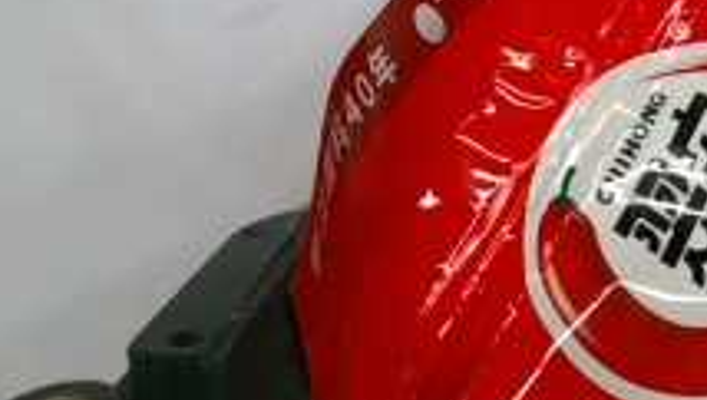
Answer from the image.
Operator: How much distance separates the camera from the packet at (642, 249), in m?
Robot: Roughly 0.126 m.
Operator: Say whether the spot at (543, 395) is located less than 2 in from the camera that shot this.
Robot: No.
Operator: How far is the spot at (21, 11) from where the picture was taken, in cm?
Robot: Roughly 18.3 cm.
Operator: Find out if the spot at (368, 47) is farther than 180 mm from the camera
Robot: No.
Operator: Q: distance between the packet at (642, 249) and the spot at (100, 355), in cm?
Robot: Roughly 9.9 cm.
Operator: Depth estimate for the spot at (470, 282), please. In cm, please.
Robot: Roughly 12.6 cm.
